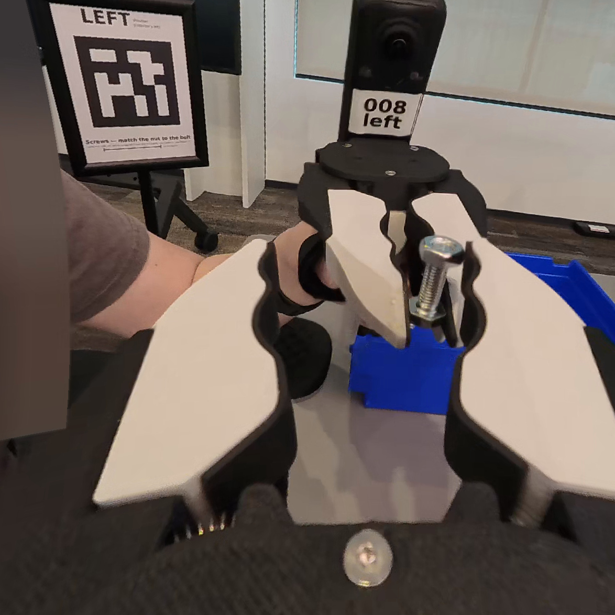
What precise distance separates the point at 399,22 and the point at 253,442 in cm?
19.8

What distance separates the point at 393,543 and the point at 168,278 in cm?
42.7

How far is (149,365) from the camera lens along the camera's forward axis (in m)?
0.089

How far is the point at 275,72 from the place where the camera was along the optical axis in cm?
260.6

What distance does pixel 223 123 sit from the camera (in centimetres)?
263.0

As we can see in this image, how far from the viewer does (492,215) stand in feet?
9.320

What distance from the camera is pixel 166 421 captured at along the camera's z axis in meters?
0.078

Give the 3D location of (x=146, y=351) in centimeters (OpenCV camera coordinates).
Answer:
(-3.1, 0.8, 9.3)

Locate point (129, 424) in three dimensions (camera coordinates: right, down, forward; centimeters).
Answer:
(-2.9, 1.9, 7.9)

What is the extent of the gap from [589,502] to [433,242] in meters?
0.095

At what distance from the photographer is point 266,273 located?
123 millimetres

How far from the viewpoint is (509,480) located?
2.55 inches

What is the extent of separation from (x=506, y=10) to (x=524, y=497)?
3031mm

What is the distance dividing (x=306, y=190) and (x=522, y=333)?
0.142m

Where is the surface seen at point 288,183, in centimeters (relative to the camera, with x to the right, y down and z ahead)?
(-11.8, -91.1, 301.3)

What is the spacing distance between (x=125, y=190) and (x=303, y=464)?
2751 millimetres

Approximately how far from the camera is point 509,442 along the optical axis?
0.216ft

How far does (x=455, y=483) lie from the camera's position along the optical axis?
38.2cm
